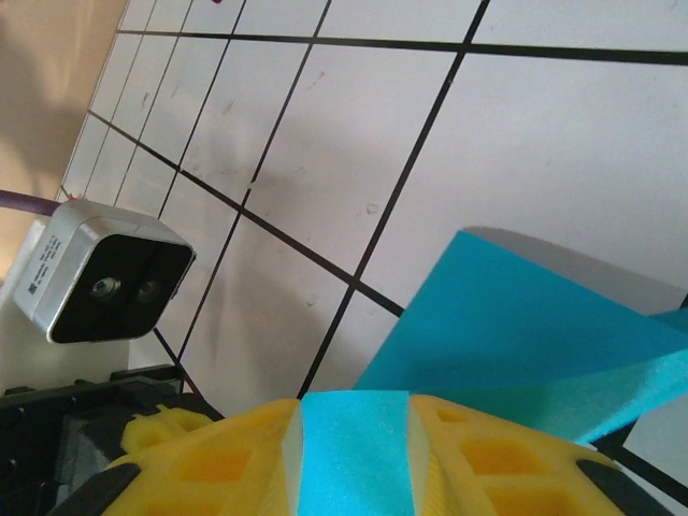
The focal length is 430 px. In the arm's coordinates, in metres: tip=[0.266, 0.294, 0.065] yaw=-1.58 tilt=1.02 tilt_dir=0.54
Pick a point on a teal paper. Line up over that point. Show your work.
Teal paper: at (502, 338)
Where the gripper would land: (466, 417)
Gap right in the image ≈ 0.018 m
Gap up in the image ≈ 0.021 m
Image right, in the arm's axes = (cos(yaw), sin(yaw)) = (cos(-1.58), sin(-1.58)) = (-0.009, -1.000)
Image up, in the arm's axes = (-sin(yaw), cos(yaw)) = (1.000, -0.009)
Move = gap right × image right + gap up × image up = 0.018 × (-0.009, -1.000) + 0.021 × (1.000, -0.009) = (0.021, -0.018) m
Goal = tip + move = (0.266, 0.294) + (0.021, -0.018) = (0.287, 0.276) m
Length of the move = √(0.021² + (-0.018)²) = 0.028 m
Lined up to begin with (within 0.02 m)? 0.028 ≥ 0.02, so no
